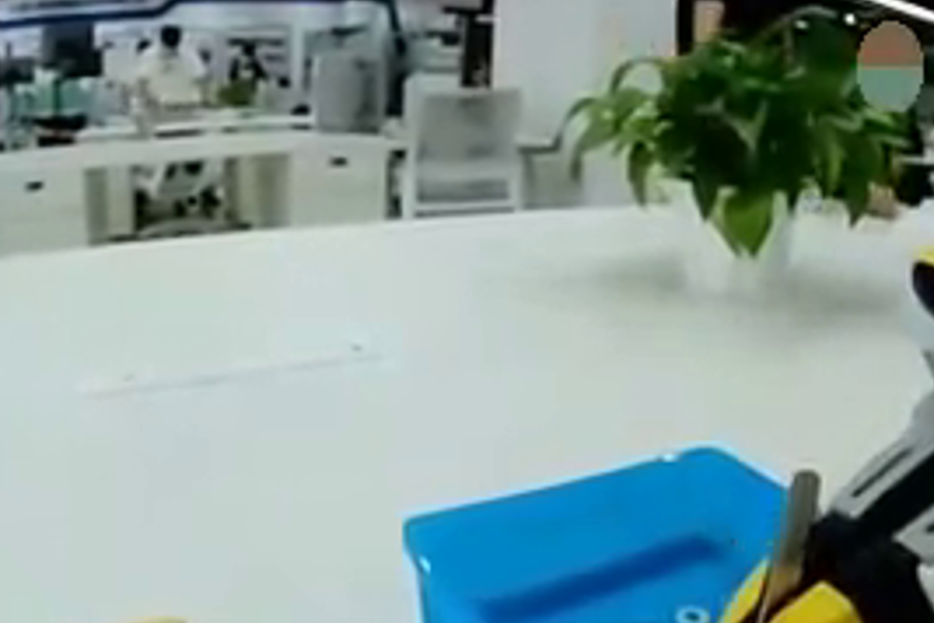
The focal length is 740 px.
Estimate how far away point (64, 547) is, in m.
0.306
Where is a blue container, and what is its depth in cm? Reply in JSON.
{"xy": [571, 596], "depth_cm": 31.6}
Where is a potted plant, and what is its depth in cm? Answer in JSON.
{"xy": [760, 120], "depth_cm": 70.1}
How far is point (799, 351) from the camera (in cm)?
66.5
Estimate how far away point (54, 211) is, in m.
2.130
